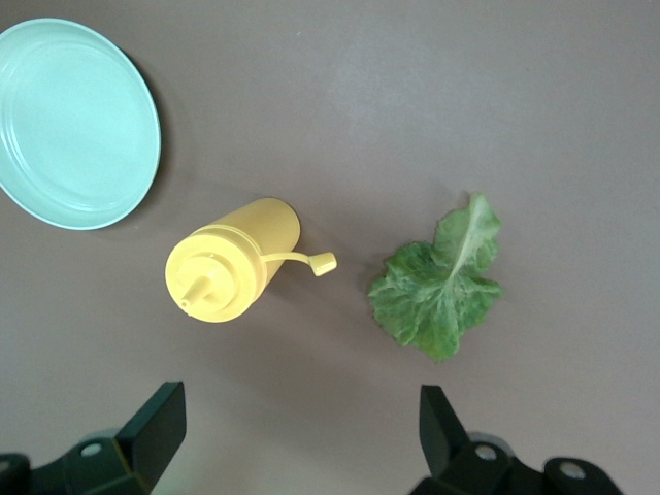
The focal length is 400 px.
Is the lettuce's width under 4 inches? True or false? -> false
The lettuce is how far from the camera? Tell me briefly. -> Close to 15.4 inches.
